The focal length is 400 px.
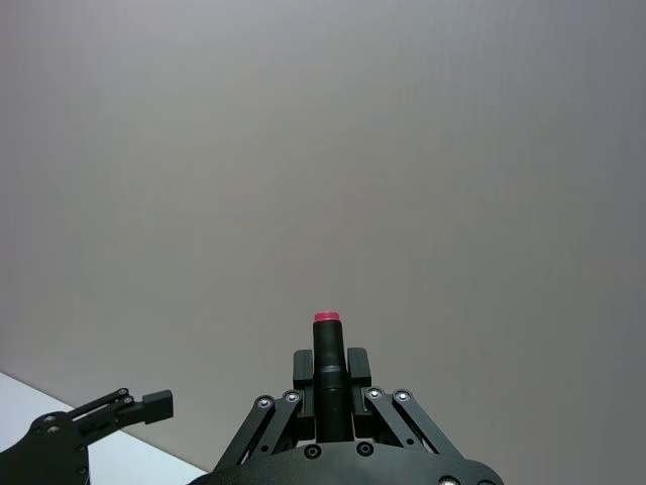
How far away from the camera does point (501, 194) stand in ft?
0.97

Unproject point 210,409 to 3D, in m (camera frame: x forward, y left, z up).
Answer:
(0.469, 0.130, -0.198)

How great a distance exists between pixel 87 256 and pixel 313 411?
536 millimetres

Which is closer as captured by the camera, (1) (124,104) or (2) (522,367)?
(2) (522,367)

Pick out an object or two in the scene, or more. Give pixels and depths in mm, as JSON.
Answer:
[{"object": "pen", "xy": [325, 353], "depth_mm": 150}]

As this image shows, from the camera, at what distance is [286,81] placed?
1.234 ft

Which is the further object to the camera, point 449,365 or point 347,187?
point 347,187

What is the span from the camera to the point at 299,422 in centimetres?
13.5

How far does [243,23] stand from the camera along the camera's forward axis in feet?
1.30

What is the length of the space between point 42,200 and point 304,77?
48.2 centimetres

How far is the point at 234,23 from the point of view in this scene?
40.2cm

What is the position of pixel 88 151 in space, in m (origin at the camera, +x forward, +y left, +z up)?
(0.538, 0.316, 0.125)

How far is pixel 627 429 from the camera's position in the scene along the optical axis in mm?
273

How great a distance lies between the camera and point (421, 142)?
1.048ft

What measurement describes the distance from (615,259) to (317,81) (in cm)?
27.2

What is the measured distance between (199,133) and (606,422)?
446 millimetres

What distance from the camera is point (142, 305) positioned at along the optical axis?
511 mm

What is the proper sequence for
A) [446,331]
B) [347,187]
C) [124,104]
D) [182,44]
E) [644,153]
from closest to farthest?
[644,153]
[446,331]
[347,187]
[182,44]
[124,104]
